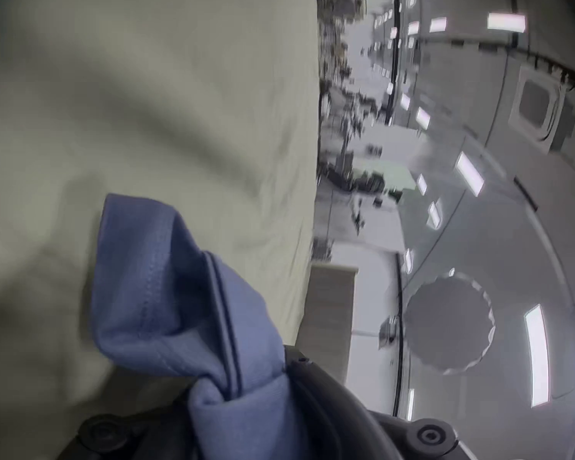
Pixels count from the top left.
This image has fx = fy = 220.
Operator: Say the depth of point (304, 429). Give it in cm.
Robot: I'd say 5.6 cm.
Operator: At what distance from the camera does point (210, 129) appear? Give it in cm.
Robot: Roughly 9.8 cm from the viewpoint.
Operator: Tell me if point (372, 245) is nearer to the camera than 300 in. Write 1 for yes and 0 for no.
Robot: 1
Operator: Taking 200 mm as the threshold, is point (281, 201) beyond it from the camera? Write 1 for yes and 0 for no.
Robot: 1
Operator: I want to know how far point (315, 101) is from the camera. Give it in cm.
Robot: 64.0 cm, roughly.
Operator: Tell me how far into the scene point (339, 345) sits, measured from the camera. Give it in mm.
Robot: Maybe 1170 mm.
